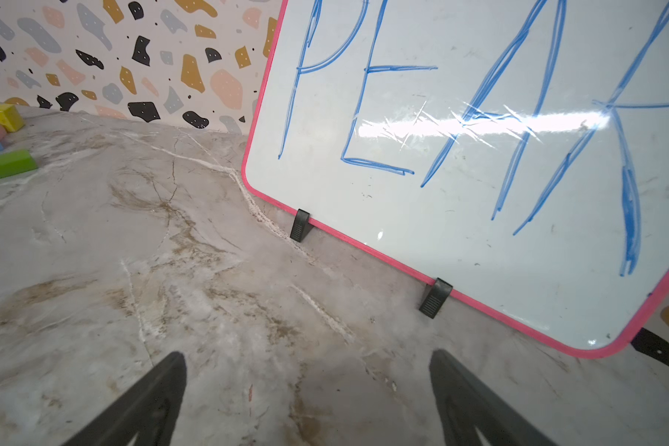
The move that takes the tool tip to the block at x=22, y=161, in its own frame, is 35.5 cm left, 1.2 cm up and 24.0 cm forward.
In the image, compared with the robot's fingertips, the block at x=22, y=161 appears higher.
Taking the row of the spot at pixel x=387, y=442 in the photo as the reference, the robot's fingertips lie above it.
